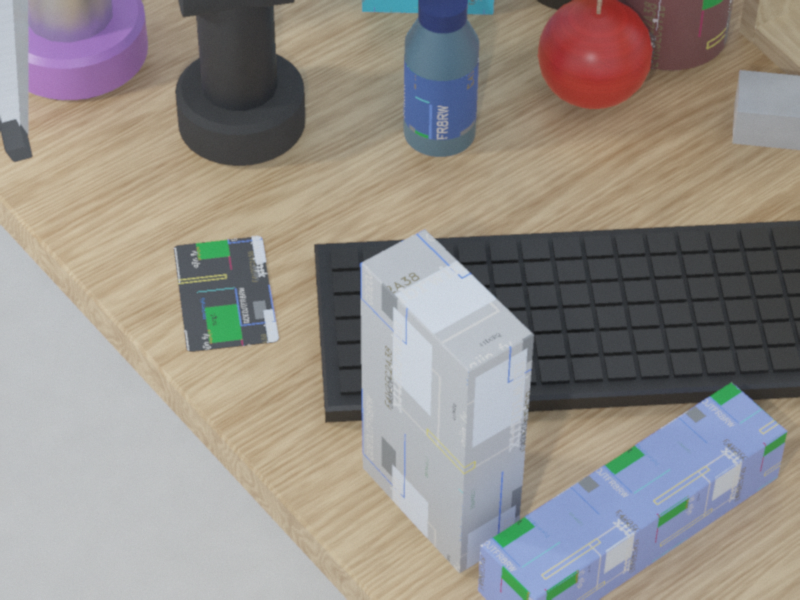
The z-distance from the camera to point (582, 286) is 1.32m.
The camera is separated from the keyboard at pixel (608, 312) by 1.31m.
The depth of the card at pixel (225, 294) is 1.34m.
Along the camera's viewing axis, the box at pixel (637, 504) is 1.19m out.
Point (358, 481) has a depth from the camera of 1.25m.
The z-distance from the camera to point (502, 110) is 1.45m.
